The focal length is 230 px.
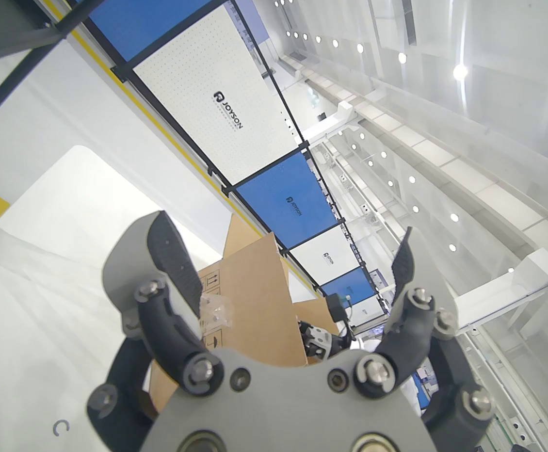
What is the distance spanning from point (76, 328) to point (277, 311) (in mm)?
292

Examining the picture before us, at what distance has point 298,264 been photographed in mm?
4121

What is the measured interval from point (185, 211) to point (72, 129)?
868mm

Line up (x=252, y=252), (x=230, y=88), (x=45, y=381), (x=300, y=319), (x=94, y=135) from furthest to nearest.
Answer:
(x=230, y=88) → (x=94, y=135) → (x=300, y=319) → (x=252, y=252) → (x=45, y=381)

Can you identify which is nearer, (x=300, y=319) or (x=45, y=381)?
(x=45, y=381)

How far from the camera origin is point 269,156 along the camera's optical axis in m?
2.673

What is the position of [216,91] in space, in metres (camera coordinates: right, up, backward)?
(-0.547, 1.269, -2.149)

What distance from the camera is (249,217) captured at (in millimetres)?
3165

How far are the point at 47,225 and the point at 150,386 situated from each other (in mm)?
301

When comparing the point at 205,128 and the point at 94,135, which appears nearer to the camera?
the point at 94,135

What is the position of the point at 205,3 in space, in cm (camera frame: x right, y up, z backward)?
(-55.0, 175.2, -170.4)

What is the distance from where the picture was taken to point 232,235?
0.517 m

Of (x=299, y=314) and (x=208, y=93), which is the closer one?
(x=299, y=314)

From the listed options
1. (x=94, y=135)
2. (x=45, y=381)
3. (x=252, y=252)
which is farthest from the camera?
(x=94, y=135)

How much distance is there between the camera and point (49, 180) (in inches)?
15.52

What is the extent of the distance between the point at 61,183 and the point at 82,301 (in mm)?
215

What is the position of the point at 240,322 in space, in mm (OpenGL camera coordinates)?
(-53, -154, -377)

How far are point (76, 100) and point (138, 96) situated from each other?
83.0cm

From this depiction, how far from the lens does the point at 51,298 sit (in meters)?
0.326

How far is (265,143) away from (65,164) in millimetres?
2290

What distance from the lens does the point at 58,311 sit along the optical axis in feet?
1.073

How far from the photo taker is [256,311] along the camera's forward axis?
37.3cm

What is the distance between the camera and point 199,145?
97.00 inches
